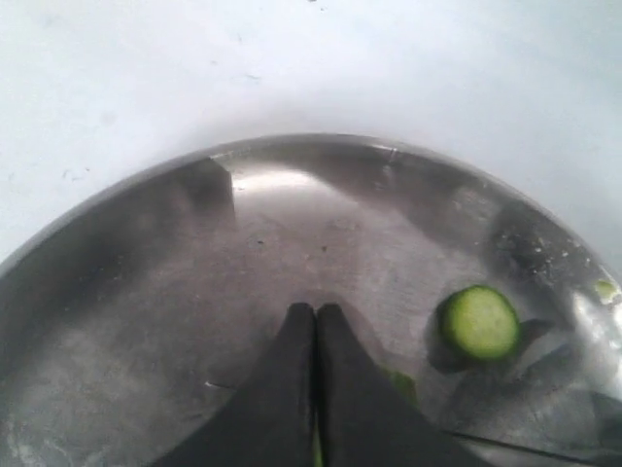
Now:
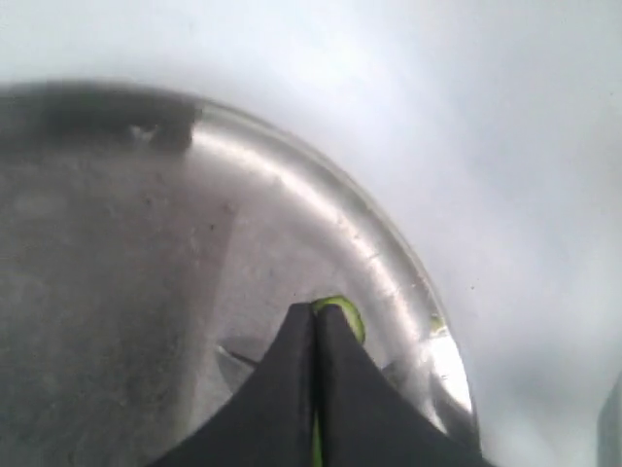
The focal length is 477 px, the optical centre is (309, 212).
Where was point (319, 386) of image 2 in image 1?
on the gripper
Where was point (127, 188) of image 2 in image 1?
[239, 234]
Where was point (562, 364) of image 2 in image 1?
out of view
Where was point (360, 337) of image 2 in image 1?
[511, 324]
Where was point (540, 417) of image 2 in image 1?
out of view
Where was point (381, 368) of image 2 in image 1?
[550, 353]
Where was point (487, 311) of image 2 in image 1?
out of view
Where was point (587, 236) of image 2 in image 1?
out of view
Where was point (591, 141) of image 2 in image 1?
out of view
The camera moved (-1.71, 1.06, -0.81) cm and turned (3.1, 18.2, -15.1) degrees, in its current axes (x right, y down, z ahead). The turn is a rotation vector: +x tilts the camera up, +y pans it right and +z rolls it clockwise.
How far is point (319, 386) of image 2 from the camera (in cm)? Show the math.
Match in image 1: it moves with the camera, so can't triangulate
Depth ≈ 9.1 cm
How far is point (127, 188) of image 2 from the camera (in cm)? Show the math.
Match in image 1: (239, 234)
Lens distortion: small
Corrected for the turn = (239, 234) rotated by (-3.1, -18.2, 15.1) degrees = (65, 221)
Disparity in x = 65 - 127 = -62 px
Pixels from centre = 65 - 309 = -244 px
Depth = (focal length × move right - pixels from centre × move ahead) / disparity = (477 × (-1.71) - (-244) × (-0.81)) / (-62) = (-815.67 - 197.64) / (-62) = -1013.31 / (-62) = 16.3 cm
